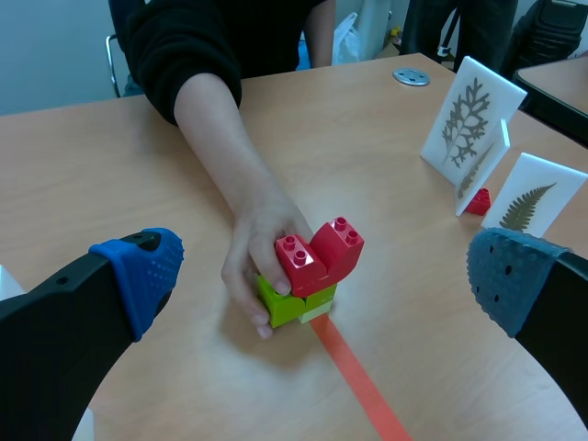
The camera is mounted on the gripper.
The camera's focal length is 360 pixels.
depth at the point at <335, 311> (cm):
34.6
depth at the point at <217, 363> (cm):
30.3
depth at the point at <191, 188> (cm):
44.0
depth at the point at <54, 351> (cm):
6.8
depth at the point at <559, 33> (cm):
160.3
